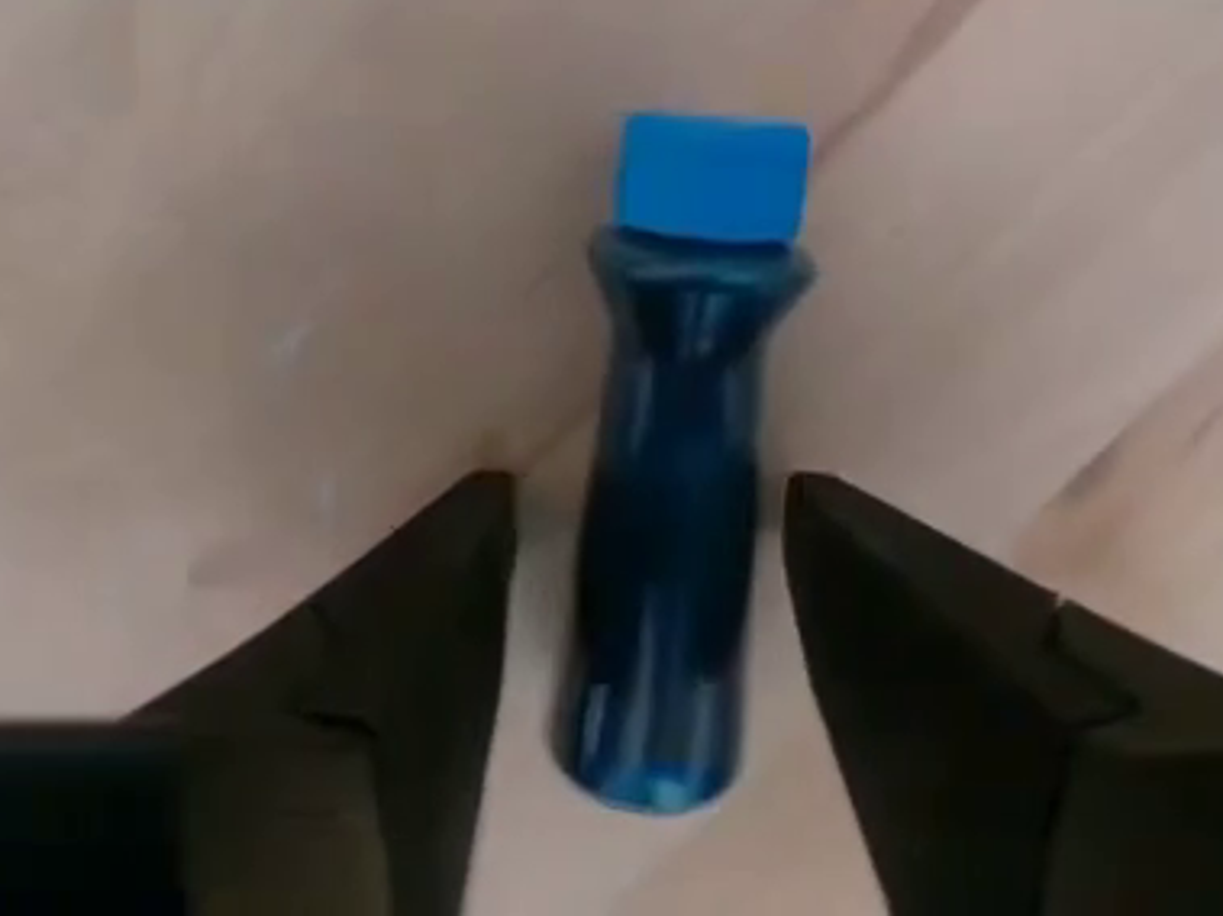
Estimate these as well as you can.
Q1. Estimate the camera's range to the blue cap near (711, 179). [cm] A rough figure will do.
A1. 8 cm

